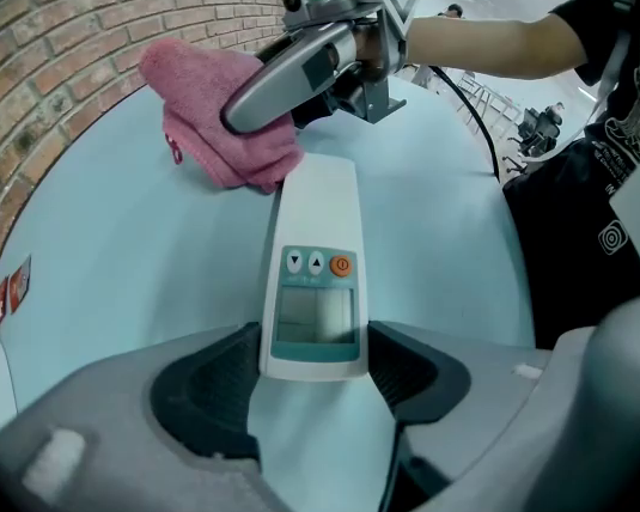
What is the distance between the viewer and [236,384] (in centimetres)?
6.4

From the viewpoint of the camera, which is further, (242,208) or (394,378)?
(242,208)

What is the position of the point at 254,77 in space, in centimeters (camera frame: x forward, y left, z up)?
(7.3, 3.8, 10.5)

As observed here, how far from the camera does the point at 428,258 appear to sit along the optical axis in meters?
0.13

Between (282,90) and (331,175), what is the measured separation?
2.67 inches

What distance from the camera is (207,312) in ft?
0.32

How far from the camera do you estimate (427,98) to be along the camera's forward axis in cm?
29.6

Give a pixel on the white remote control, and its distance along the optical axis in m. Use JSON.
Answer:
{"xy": [315, 248], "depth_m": 0.102}

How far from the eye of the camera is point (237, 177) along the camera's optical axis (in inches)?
4.84

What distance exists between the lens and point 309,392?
9.0cm

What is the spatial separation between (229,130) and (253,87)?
3.2 cm

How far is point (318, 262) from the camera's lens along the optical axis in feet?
0.33

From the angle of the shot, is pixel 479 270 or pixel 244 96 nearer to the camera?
pixel 244 96

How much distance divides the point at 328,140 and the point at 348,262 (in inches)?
5.60

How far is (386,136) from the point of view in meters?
0.19

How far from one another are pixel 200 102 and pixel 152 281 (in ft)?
0.39

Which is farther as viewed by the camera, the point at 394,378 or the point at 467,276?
the point at 467,276

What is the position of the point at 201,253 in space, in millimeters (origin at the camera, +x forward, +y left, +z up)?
(109, 80, 1)
